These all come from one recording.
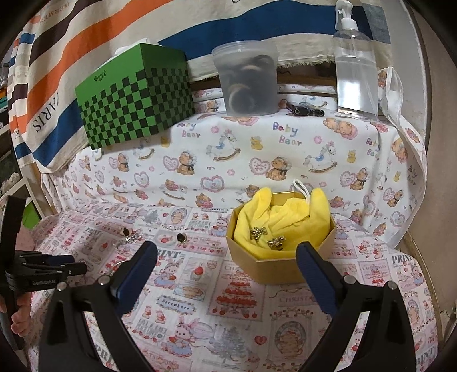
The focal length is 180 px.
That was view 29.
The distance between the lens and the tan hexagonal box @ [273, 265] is 14.6 cm.
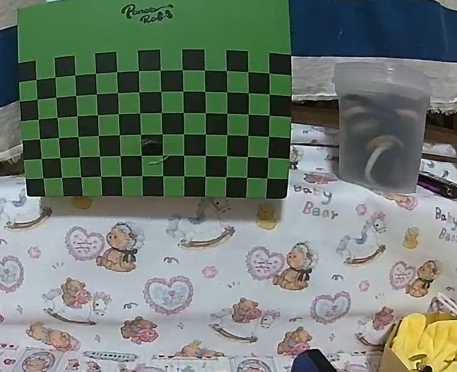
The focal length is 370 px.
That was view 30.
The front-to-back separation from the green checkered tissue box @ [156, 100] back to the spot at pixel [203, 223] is 4.1 cm.
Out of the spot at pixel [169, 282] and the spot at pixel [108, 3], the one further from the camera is the spot at pixel [169, 282].
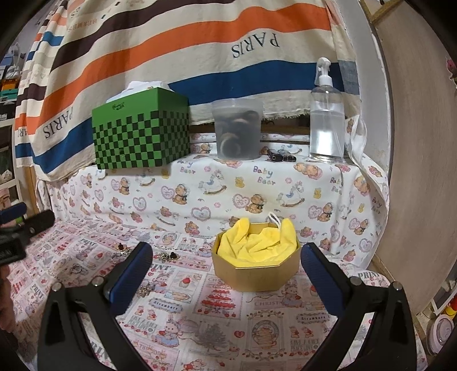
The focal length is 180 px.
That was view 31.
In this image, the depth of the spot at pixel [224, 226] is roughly 31.6 cm.
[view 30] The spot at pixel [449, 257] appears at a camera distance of 28.6 cm.
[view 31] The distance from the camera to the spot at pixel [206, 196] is 30.1 cm.
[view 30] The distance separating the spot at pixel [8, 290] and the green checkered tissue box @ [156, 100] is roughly 18.9 cm.
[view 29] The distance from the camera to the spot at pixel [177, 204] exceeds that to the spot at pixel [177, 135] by 7.8 cm.
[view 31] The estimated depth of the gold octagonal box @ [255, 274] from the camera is 18.6 cm.
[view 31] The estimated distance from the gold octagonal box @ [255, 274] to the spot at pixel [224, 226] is 14.0 cm.
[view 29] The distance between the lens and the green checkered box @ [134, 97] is 18.3 cm.
